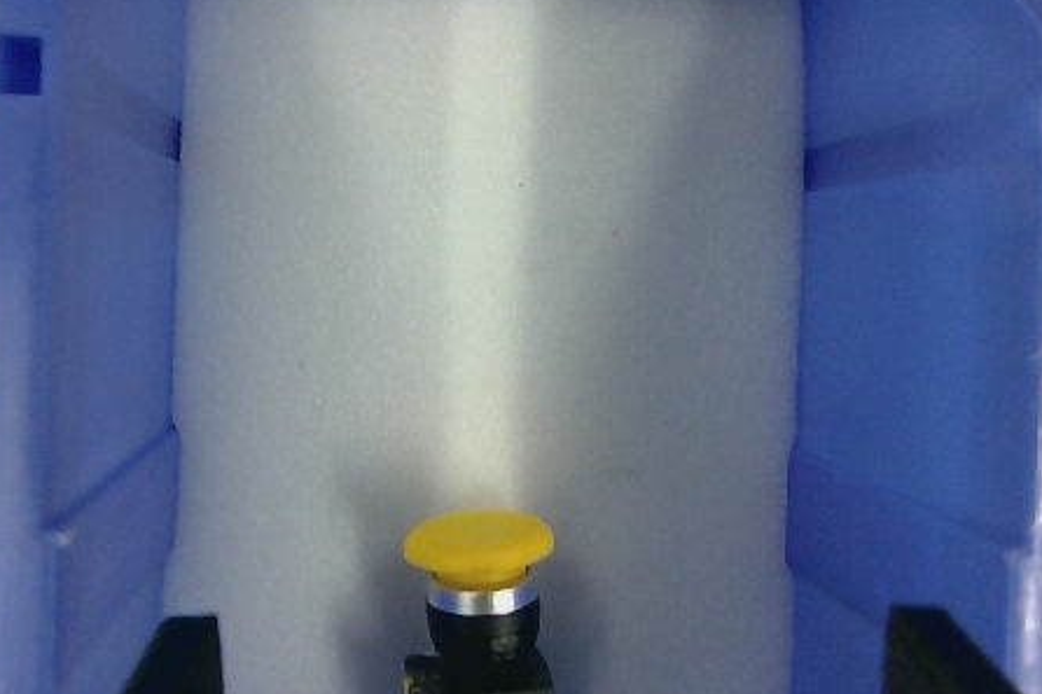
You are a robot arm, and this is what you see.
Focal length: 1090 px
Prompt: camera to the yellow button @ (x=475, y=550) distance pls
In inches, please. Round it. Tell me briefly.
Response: Looking through the camera, the yellow button @ (x=475, y=550) is about 11 inches away.

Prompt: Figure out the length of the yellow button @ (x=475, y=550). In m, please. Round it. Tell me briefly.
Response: Physically, the yellow button @ (x=475, y=550) is about 0.04 meters in length.

